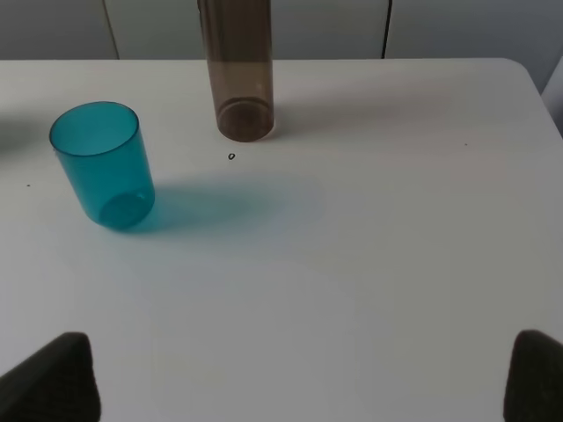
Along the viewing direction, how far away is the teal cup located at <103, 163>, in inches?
17 in
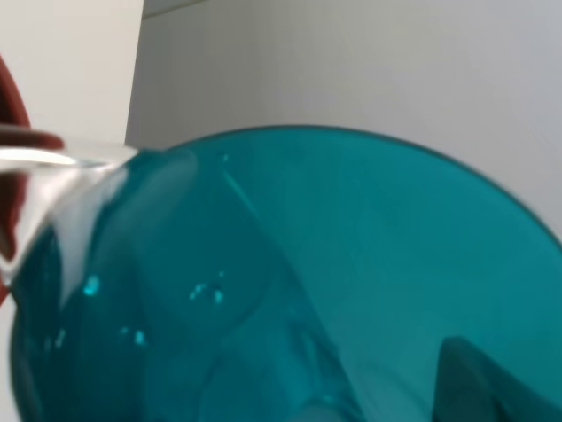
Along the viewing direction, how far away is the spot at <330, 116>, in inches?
16 in
